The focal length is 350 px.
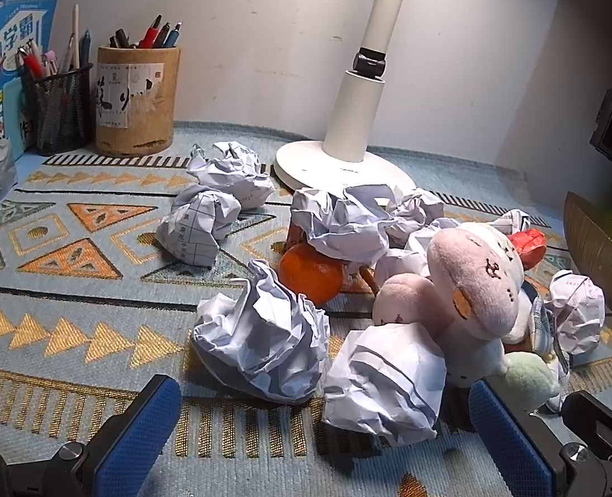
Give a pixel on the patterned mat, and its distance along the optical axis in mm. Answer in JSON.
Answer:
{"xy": [45, 330], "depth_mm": 151}

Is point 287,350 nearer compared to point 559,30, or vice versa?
point 287,350

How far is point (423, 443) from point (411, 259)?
4.13 inches

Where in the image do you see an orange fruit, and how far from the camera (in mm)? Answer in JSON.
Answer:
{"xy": [313, 272], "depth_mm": 199}

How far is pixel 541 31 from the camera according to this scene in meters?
0.348

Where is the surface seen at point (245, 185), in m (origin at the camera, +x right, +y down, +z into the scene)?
(-0.046, -0.049, 0.261)

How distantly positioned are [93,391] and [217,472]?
0.072m

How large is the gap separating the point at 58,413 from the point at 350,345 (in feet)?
0.482

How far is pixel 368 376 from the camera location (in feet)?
0.434

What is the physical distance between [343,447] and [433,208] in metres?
0.197

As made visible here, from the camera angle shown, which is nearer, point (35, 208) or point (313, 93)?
point (35, 208)

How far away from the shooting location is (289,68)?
1.269 ft

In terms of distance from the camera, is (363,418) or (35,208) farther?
(35,208)

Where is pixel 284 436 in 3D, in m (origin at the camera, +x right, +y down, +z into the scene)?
(-0.011, 0.085, 0.140)

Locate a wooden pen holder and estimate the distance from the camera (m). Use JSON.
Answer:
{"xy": [137, 101], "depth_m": 0.303}

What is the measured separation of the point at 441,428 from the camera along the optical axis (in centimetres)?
15.4

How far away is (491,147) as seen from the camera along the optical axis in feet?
1.530

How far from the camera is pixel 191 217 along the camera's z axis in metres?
0.202

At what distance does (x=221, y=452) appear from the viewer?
0.127 metres

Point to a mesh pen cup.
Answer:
[57, 108]

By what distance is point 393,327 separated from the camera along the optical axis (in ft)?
0.489
